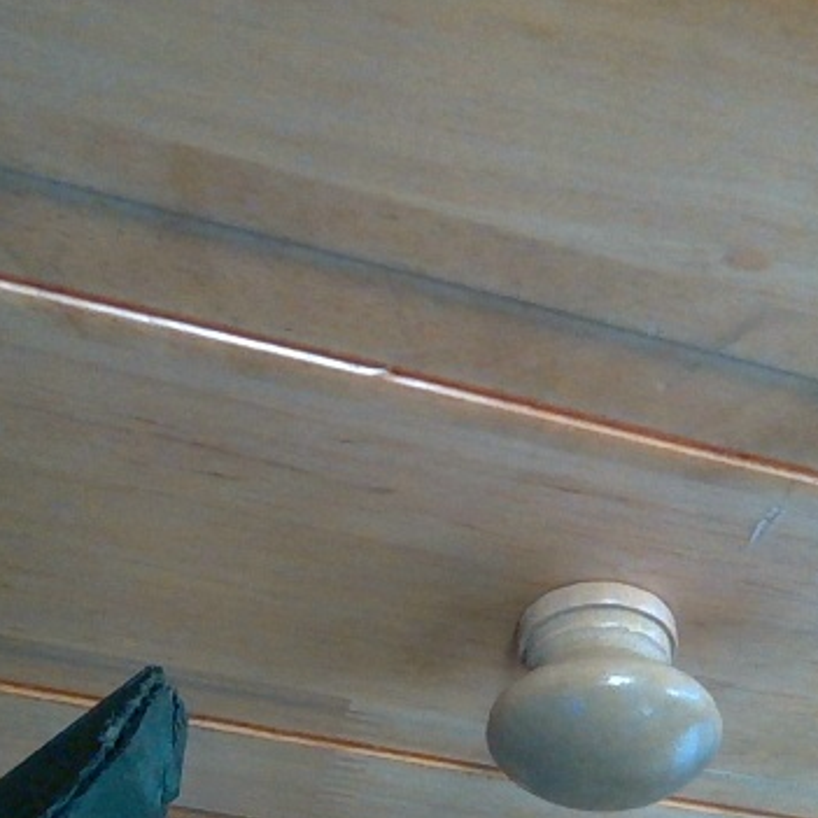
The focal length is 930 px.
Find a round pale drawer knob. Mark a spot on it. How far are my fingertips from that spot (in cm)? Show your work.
Where the fingertips would meet: pixel (536, 690), depth ≈ 10.0 cm
Round pale drawer knob: pixel (604, 728), depth ≈ 9.5 cm
Ahead = object depth − fingertip depth = 9.5 − 10.0 = -0.5 cm
Right of the fingertips ≈ 0.7 cm
Down from the fingertips ≈ 0.3 cm
Total distance = √(ahead² + right² + down²) = √((-0.5)² + 0.7² + 0.3²) = 0.9 cm
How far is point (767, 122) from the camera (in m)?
0.067
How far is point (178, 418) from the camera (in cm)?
9.0
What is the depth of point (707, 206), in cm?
7.2
